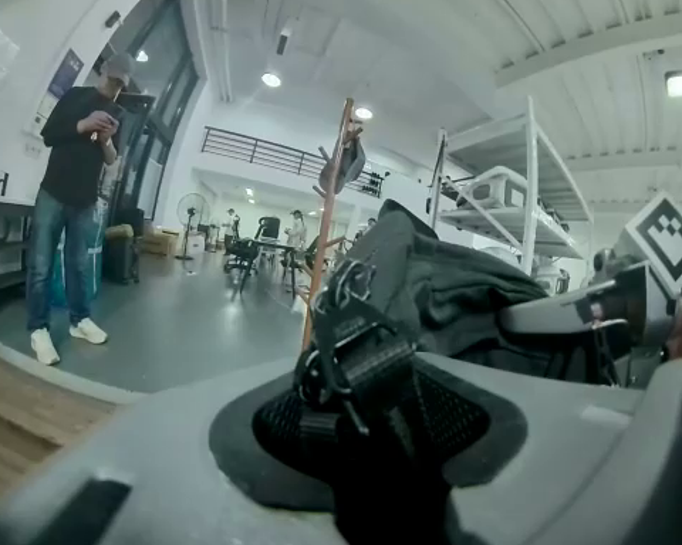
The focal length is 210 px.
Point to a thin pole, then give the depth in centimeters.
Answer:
(327, 210), 72.6 centimeters

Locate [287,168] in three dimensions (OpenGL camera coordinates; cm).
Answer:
(-164.6, 307.6, -588.6)

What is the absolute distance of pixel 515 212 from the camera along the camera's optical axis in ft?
2.371

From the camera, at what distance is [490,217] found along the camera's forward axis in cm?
82.0

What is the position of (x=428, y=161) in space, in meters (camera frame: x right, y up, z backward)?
(3.307, 4.276, -7.078)

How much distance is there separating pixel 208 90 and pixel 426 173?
758.0cm

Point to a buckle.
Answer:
[357, 354]

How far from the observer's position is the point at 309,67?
3.813m

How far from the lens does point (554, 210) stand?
3.303 feet

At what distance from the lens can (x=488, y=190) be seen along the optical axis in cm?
83.3

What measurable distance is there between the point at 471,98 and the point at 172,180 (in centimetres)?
574.8

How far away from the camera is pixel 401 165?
722.8cm

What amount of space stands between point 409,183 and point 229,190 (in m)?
5.473

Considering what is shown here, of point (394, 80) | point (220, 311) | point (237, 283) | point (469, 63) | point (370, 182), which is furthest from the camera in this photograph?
point (370, 182)

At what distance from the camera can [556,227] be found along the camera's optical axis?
759 mm

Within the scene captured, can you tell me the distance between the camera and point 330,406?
0.279 ft

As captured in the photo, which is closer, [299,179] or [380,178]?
[299,179]

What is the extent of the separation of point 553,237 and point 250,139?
6.915 meters

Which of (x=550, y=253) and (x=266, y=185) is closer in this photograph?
(x=550, y=253)
